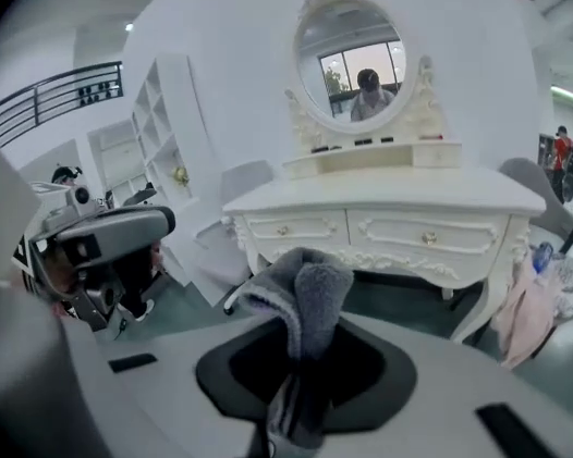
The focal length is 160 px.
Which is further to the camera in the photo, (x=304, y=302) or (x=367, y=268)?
(x=367, y=268)

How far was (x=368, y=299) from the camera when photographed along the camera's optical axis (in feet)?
2.932

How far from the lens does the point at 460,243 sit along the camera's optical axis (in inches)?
9.58

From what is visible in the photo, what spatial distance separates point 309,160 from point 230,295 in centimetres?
118.1

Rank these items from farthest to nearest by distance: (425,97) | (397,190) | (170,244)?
(170,244)
(425,97)
(397,190)

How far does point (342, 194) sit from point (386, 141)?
343 millimetres

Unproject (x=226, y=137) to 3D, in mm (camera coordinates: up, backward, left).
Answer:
(623, -1033, 426)

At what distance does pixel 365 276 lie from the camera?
38.64 inches

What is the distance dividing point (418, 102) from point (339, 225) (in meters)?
0.569

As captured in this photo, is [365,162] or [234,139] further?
[234,139]

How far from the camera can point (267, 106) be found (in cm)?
75.7

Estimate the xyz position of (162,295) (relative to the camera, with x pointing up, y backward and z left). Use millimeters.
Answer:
(-711, -1548, 1375)

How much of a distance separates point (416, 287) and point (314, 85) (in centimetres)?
125.6

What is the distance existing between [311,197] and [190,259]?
1.021 m

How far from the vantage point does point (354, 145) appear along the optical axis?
619mm

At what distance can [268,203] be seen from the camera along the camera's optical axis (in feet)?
1.640

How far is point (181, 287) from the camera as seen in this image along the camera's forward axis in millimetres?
1579

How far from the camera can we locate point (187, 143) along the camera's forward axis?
1012mm

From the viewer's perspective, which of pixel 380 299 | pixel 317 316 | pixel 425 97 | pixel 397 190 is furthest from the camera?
pixel 380 299

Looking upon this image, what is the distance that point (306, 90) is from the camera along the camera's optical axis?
612 mm

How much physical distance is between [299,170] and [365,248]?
46.2 cm

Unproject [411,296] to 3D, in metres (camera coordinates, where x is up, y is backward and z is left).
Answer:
(-0.419, -0.785, -0.751)

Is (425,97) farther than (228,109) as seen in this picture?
No
